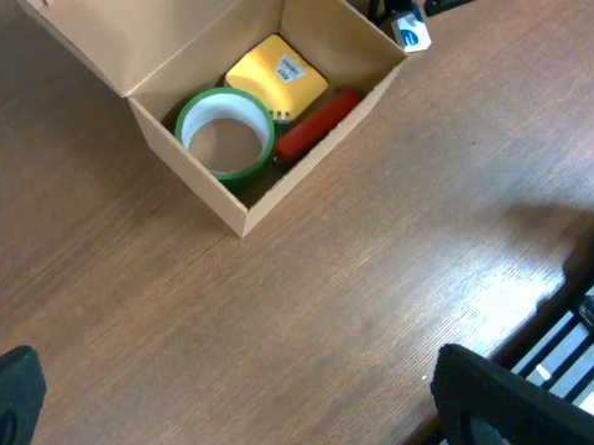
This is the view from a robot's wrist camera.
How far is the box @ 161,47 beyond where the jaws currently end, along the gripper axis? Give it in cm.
28.6 cm
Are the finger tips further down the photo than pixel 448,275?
yes
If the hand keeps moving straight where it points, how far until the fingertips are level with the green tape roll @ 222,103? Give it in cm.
32.7 cm
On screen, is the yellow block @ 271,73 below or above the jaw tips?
above
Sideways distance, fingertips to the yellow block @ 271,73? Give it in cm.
2.8 cm right
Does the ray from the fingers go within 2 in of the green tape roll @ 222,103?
yes
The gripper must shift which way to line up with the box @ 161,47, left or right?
left
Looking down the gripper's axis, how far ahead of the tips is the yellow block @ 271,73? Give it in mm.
360 mm
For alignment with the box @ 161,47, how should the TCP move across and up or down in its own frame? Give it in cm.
6.7 cm left, 5.7 cm up
